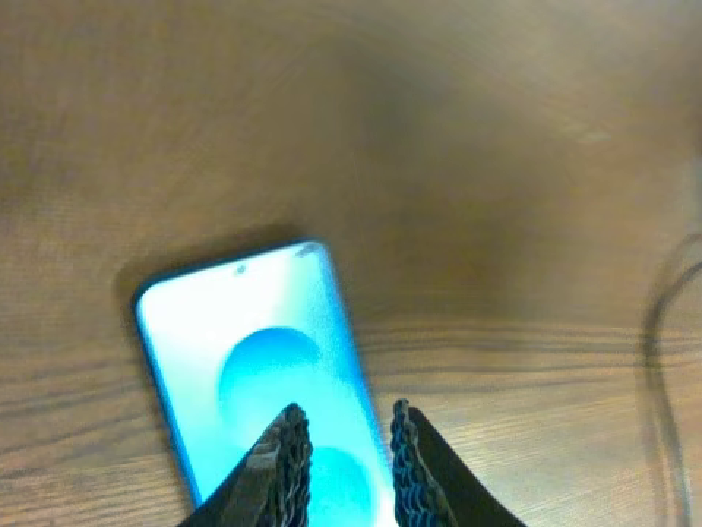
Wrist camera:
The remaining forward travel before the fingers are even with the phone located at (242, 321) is 6.8 cm.
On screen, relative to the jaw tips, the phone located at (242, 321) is higher.
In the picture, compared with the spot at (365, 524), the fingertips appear higher.
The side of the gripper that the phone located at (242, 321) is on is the left.
